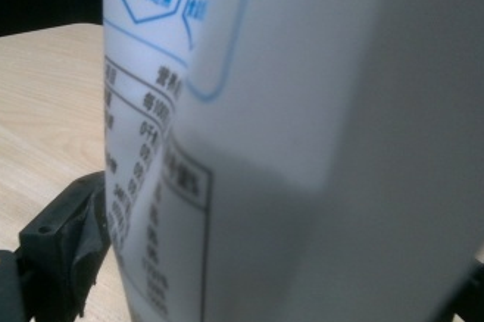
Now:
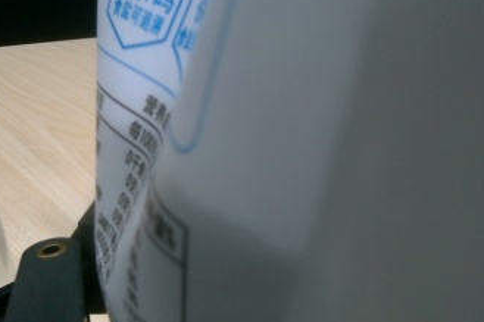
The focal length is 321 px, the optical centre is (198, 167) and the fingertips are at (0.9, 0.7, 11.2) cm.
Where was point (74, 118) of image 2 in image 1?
[28, 108]
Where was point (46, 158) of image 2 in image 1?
[3, 150]
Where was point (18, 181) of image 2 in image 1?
out of view
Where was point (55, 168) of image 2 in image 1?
[15, 159]
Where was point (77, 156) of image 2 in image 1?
[39, 144]
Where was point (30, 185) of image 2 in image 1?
out of view
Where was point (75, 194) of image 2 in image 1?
[43, 182]
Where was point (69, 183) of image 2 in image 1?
[35, 171]
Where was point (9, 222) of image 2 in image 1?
out of view
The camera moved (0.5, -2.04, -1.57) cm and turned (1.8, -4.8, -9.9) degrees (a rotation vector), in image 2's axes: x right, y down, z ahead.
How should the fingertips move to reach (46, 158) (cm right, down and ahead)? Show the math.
In image 1: (3, 150)
Lens distortion: small
With the camera's turn undone = (3, 150) rotated by (-1.8, 4.8, 9.9) degrees = (43, 131)
Shift in y = 131 - 158 = -27 px
Pixels from centre = 131 - 167 = -36 px
Depth = (focal length * move down - pixels from centre * move ahead) / shift = (321 * (-2.04) - (-36) * (-1.57)) / (-27) = (-654.84 - 56.52) / (-27) = -711.36 / (-27) = 26.3 cm
Right of the camera = (x - centre x) * depth / focal length = (46 - 198) * 26.3 / 321 = -12.5 cm
Down from the camera = (y - centre y) * depth / focal length = (158 - 167) * 26.3 / 321 = -0.7 cm
From the fingertips = (right, down, depth) - fingertips = (-12.5, -0.7, 26.3) - (0.9, 0.7, 11.2) = (-13.4, -1.4, 15.1) cm
Between the fingers? no
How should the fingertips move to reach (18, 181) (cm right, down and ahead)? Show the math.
In image 1: out of view, so can't triangulate
Estimated depth ≈ 23.7 cm
Right of the camera = (x - centre x) * depth / focal length = (18 - 198) * 23.7 / 321 = -13.3 cm
Down from the camera = (y - centre y) * depth / focal length = (181 - 167) * 23.7 / 321 = 1.0 cm
From the fingertips = (right, down, depth) - fingertips = (-13.3, 1.0, 23.7) - (0.9, 0.7, 11.2) = (-14.2, 0.3, 12.5) cm
Between the fingers? no
